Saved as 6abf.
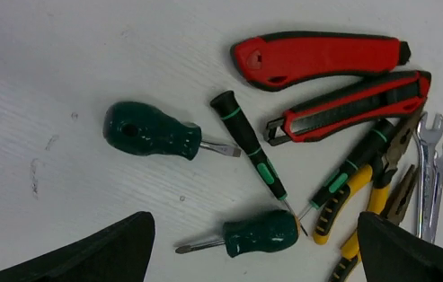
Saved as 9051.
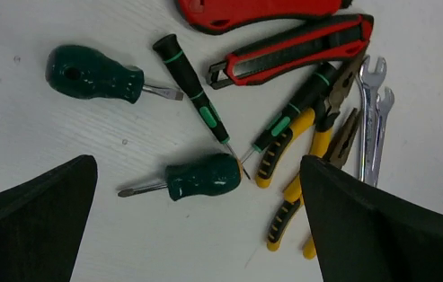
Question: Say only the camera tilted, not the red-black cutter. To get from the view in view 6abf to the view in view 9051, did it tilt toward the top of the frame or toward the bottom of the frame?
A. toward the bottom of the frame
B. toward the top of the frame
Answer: A.

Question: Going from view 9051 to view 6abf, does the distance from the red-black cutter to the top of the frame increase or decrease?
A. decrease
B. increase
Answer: B.

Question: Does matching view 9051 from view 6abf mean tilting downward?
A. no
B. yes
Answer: B.

